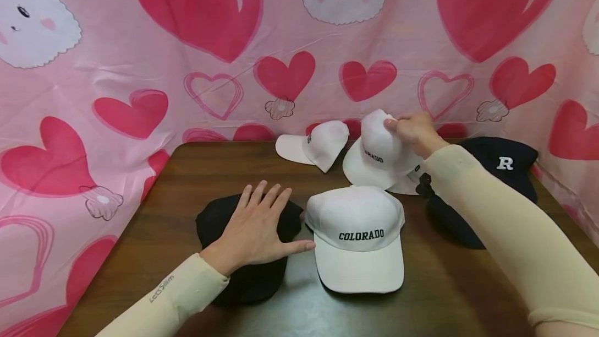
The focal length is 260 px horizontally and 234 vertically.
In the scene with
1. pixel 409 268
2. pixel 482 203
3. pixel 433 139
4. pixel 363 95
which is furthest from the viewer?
pixel 363 95

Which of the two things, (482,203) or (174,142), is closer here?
(482,203)

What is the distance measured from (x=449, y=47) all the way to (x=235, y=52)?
511 millimetres

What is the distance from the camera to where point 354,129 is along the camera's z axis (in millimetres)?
747

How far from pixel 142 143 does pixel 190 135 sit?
160 mm

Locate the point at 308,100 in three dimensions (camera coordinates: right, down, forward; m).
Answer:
(0.028, -0.219, 0.737)

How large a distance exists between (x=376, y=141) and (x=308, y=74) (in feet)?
0.926

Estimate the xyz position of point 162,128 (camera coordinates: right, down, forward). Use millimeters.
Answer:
(-348, -113, 676)

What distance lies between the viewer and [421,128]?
0.431 m

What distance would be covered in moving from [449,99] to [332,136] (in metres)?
0.350

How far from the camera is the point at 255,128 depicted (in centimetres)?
80.6

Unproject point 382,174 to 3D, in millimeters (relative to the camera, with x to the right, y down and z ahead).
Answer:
(200, 17, 599)

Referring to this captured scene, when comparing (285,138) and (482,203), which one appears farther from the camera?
(285,138)

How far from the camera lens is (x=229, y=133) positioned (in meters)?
0.813

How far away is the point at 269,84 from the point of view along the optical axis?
0.680m

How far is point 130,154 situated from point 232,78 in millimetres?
314

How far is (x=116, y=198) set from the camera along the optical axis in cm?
53.9

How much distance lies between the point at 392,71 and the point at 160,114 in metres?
0.605

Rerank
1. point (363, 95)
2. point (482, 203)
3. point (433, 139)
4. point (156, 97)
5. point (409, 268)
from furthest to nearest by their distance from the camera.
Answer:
point (363, 95), point (156, 97), point (409, 268), point (433, 139), point (482, 203)

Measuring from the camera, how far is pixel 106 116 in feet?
1.888

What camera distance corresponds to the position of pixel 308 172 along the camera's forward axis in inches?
27.14

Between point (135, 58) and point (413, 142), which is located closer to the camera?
point (413, 142)

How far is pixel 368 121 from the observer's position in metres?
0.578
